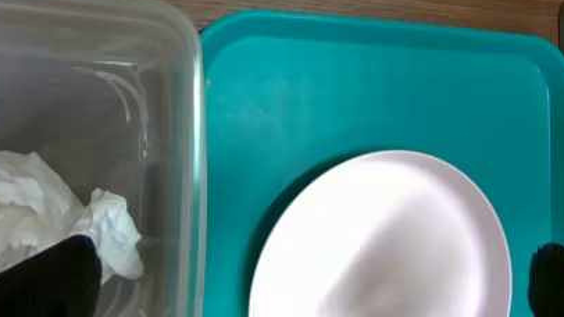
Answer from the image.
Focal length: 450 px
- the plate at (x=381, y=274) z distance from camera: 306 millimeters.
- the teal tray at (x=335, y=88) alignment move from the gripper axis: Right by 13 millimeters; down by 54 millimeters.
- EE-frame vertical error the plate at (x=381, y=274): Down by 168 millimeters.
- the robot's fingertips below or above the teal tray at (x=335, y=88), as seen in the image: Below.
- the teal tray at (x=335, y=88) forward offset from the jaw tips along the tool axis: 207 millimeters.
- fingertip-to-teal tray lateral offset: Right by 13 millimeters.
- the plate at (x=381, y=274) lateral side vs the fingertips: Right.
